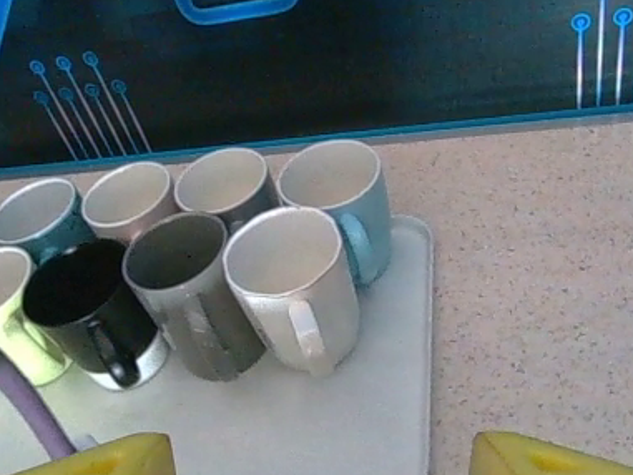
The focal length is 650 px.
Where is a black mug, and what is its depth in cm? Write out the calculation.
Location: (55, 301)
Endpoints: (62, 253), (120, 387)
Apparent size = sqrt((120 - 62)^2 + (387 - 253)^2) = 146 px
Actual size ≈ 11.7 cm
Distance = focal length * actual size / apparent size = 650 * 11.7 / 146 = 52.1 cm
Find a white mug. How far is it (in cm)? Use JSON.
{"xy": [303, 316], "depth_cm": 41.5}
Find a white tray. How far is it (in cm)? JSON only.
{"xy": [273, 440], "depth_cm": 46.6}
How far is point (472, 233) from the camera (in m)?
0.57
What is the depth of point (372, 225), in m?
0.50
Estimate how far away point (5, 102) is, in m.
0.80
